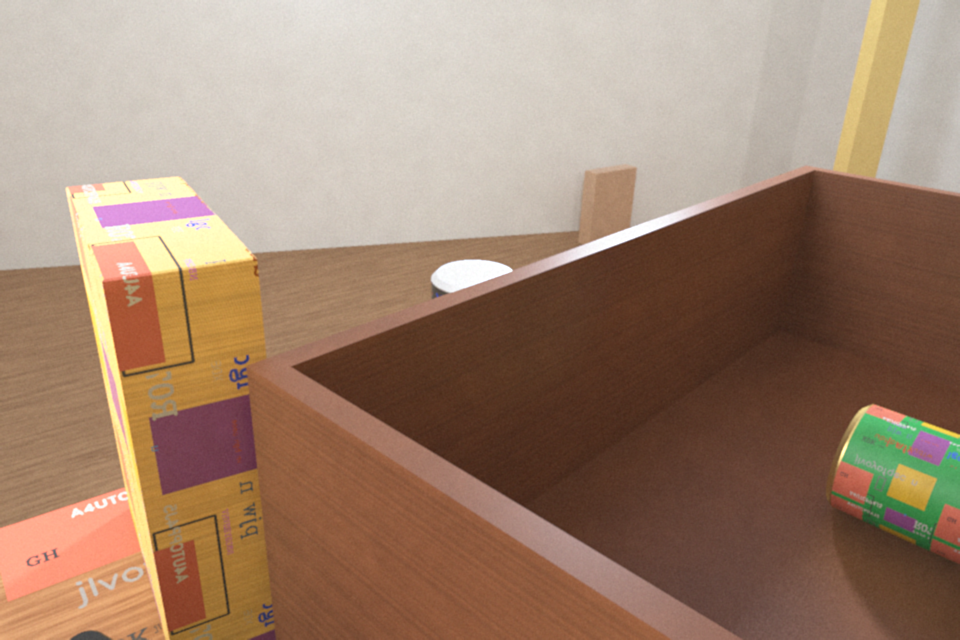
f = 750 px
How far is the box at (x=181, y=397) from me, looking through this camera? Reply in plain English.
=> Depth: 0.318 meters.
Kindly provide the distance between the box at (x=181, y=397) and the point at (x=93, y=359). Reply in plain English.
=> Estimated: 2.650 meters.
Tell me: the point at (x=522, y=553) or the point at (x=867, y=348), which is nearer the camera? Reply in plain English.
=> The point at (x=522, y=553), by the look of it.
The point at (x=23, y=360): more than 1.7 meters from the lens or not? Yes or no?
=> Yes.
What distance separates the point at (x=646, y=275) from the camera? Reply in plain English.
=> That's 0.526 meters.
